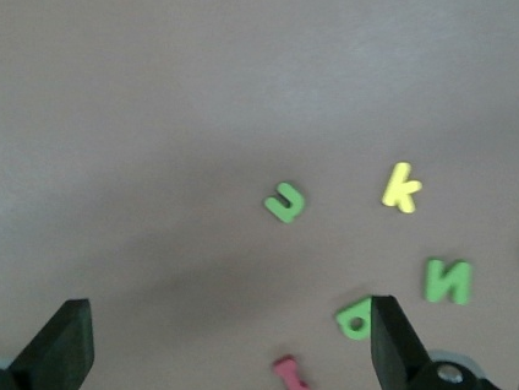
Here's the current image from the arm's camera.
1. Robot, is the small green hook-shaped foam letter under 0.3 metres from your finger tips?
Yes.
